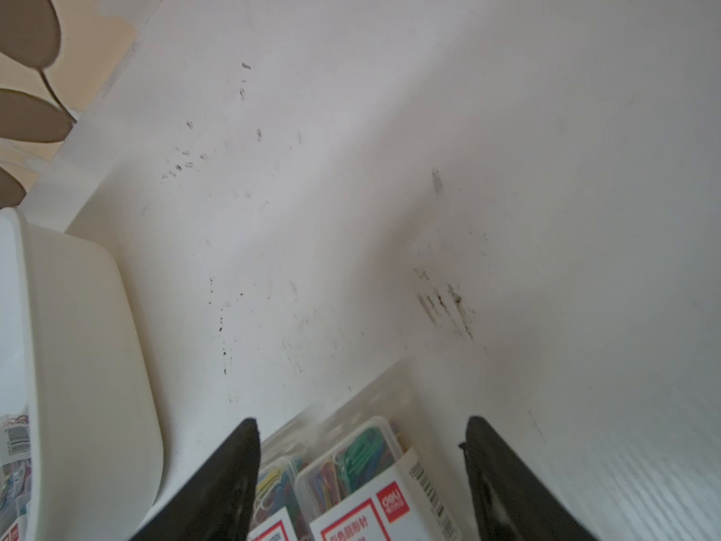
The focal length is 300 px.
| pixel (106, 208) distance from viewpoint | 31.3cm. |
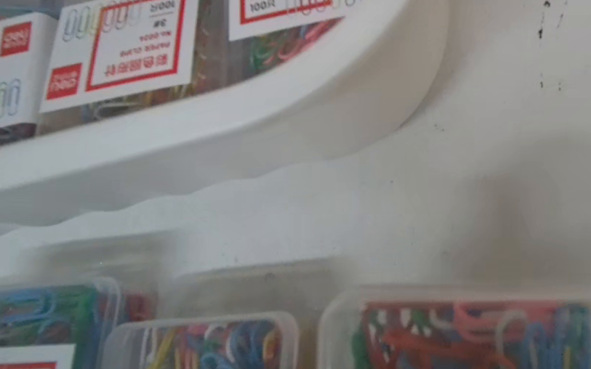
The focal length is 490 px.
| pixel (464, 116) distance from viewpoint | 14.9cm. |
